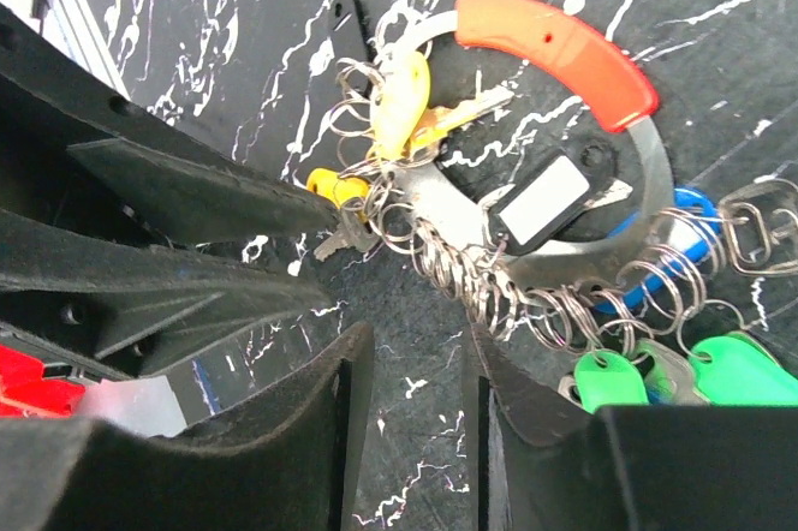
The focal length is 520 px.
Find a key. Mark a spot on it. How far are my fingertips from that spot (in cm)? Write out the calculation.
Where the fingertips would meet: pixel (414, 334), depth ≈ 14.9 cm
Key: pixel (442, 119), depth ≈ 19.5 cm
Ahead = object depth - fingertip depth = 19.5 - 14.9 = 4.6 cm
Right of the fingertips ≈ 0.8 cm
Down from the fingertips ≈ -7.5 cm
Distance = √(ahead² + right² + down²) = √(4.6² + 0.8² + (-7.5)²) = 8.8 cm
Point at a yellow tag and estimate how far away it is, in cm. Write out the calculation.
Position in the image: (400, 99)
Opposite edges: (375, 153), (421, 54)
Size in pixels = √((421 - 375)² + (153 - 54)²) = 109 px
True size ≈ 4.3 cm
Depth = focal length × true size / size in pixels = 520 × 4.3 / 109 = 20.5 cm
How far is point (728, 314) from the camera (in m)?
0.146
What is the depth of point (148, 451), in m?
0.041
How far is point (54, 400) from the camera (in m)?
0.607
